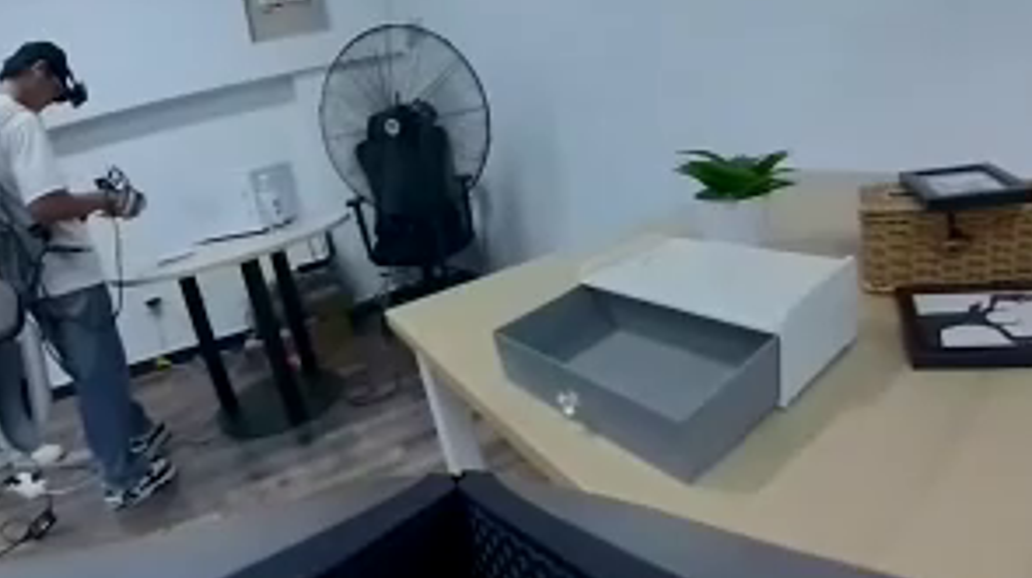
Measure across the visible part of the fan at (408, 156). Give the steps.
Actual span: about 67.3 cm
Opposite edges: (347, 181), (487, 125)
Span in pixels = sqrt((487 - 347)^2 + (181 - 125)^2) = 151 px
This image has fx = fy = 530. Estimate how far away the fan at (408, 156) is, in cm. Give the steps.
Distance from the camera = focal length * actual span / span in pixels = 530 * 67.3 / 151 = 236.2 cm
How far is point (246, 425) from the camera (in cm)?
194.7
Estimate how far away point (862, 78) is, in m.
0.92
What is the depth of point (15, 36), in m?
2.19
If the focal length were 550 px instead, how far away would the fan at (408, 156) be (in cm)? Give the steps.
Distance from the camera = focal length * actual span / span in pixels = 550 * 67.3 / 151 = 245.1 cm
